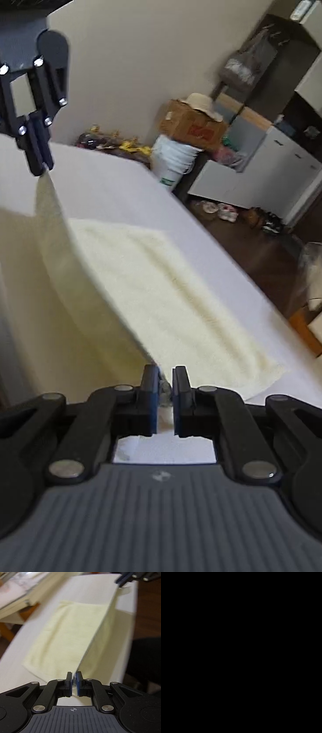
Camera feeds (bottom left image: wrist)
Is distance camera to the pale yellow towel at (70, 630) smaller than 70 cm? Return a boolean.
True
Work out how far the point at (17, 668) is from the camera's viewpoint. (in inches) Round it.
12 in
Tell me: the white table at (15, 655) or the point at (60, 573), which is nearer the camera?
The white table at (15, 655)
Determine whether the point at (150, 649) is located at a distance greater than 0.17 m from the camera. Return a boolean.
True
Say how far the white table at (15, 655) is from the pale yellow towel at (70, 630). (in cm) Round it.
20 cm
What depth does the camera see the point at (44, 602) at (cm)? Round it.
46 cm
